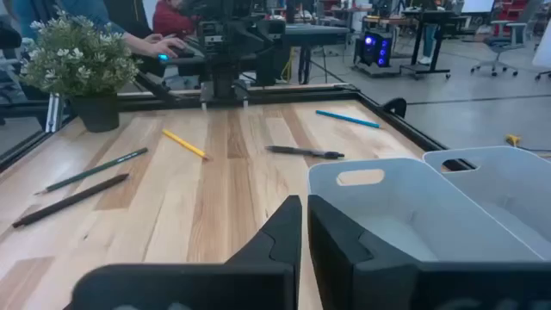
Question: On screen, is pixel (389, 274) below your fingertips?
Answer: yes

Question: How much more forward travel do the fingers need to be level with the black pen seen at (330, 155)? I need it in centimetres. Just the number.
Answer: 36.2

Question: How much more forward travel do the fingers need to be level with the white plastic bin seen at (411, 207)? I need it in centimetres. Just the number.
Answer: 19.2

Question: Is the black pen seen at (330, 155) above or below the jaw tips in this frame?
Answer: above

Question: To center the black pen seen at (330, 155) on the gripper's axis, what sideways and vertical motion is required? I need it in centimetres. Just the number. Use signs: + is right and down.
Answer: [+8.3, +11.5]

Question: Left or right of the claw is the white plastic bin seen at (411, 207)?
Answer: right

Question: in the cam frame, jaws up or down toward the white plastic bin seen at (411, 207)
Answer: down

